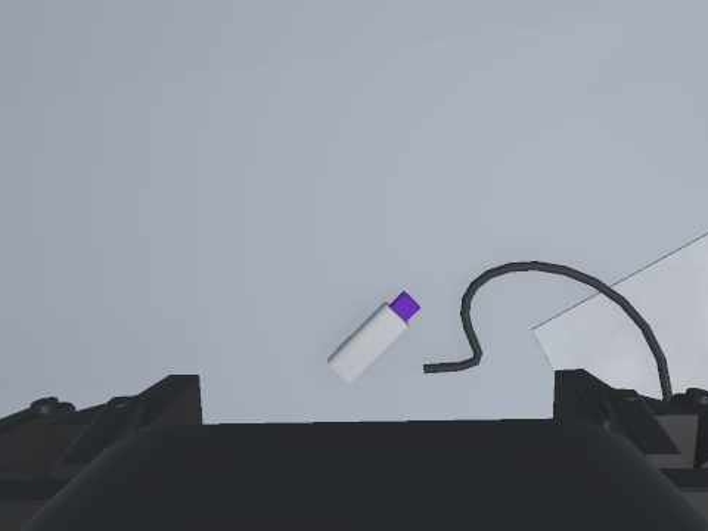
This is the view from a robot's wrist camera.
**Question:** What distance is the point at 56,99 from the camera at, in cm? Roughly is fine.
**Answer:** 21 centimetres

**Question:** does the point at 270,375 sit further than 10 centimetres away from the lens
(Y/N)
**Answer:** Y

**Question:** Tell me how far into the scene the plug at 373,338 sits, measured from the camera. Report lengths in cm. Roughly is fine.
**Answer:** 21 centimetres

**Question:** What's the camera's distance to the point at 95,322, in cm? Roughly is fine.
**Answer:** 22 centimetres

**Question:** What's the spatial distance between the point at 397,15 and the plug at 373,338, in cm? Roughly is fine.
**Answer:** 14 centimetres

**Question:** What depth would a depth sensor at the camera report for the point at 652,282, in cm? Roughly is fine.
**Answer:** 21 centimetres

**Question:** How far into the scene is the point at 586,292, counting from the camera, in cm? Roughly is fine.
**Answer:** 21 centimetres

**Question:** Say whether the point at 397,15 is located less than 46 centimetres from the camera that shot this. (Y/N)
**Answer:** Y

